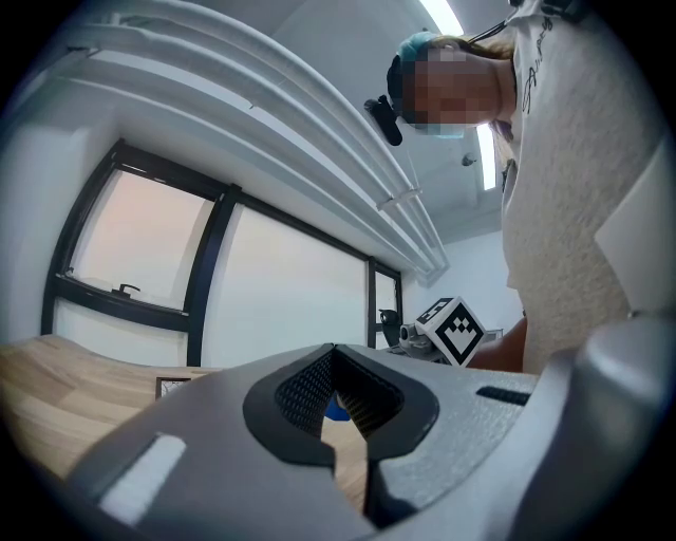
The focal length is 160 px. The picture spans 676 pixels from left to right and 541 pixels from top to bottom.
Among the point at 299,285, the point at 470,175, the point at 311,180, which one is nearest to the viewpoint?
the point at 311,180

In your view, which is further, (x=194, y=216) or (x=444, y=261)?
(x=444, y=261)

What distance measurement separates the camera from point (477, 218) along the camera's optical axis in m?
2.557

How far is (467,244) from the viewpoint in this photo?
2630 millimetres

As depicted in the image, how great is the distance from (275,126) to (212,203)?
0.653 meters

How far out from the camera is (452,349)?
0.144 m

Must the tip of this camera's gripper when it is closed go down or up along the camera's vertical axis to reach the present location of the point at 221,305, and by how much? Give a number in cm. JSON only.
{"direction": "down", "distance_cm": 20.9}

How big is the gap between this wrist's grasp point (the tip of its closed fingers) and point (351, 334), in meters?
1.639

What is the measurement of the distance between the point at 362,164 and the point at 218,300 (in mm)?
1332

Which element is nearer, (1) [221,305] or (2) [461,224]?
(1) [221,305]

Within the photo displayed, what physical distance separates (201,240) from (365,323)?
1.758m

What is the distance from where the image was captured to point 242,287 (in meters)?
0.972

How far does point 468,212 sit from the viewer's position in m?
2.721

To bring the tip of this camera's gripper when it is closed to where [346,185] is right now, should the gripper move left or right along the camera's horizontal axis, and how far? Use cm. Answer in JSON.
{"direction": "right", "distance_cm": 11.3}

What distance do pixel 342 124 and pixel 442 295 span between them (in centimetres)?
323.8

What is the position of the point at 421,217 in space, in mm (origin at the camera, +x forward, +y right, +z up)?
(1507, 939, 492)

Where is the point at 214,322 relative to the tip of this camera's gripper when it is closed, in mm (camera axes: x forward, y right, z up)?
(696, -723, -306)

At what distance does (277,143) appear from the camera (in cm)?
87.6

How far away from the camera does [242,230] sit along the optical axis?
1.043 m

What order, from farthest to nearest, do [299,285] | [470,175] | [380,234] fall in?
[470,175]
[380,234]
[299,285]

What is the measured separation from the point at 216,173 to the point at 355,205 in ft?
3.863

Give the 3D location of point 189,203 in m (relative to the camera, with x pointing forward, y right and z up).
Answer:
(0.794, -0.935, 0.397)

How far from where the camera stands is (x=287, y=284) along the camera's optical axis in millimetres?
1215

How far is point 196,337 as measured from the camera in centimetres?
64.9

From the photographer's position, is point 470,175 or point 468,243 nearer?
point 470,175

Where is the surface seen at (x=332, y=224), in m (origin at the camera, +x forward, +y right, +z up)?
(1.395, -0.003, 0.353)

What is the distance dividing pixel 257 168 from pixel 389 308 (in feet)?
7.415
